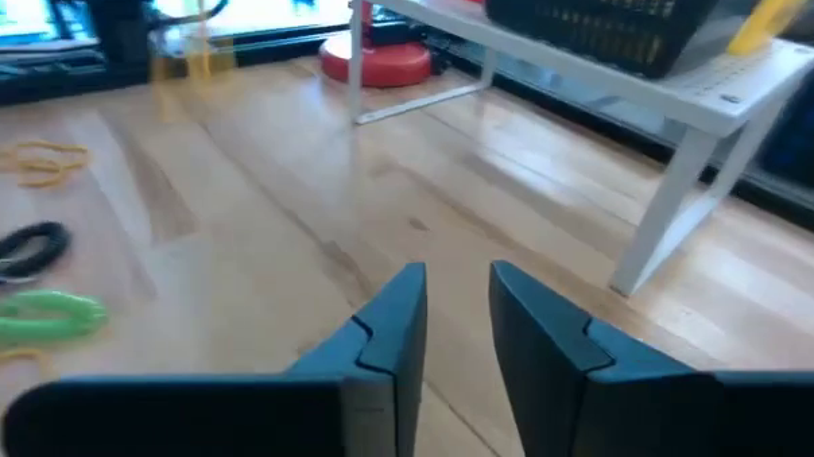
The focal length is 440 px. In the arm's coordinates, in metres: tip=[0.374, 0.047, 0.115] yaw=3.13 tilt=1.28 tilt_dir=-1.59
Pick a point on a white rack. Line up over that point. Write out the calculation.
White rack: at (725, 93)
Going straight down, the gripper lands: below the image
Error right in the image ≈ 0.147 m
Error up in the image ≈ 0.145 m
Image right, in the arm's axes = (cos(yaw), sin(yaw)) = (cos(3.13), sin(3.13)) = (-1.000, 0.012)
Image up, in the arm's axes = (-sin(yaw), cos(yaw)) = (-0.012, -1.000)
Move = error right · image right + error up · image up = 0.147 · (-1.000, 0.012) + 0.145 · (-0.012, -1.000) = (-0.149, -0.143) m
New position = tip + move = (0.374, 0.047) + (-0.149, -0.143) = (0.225, -0.096) m
Distance to move = √((-0.149)² + (-0.143)²) = 0.207 m
Lined up to begin with (within 0.02 m)? 0.207 ≥ 0.02, so no
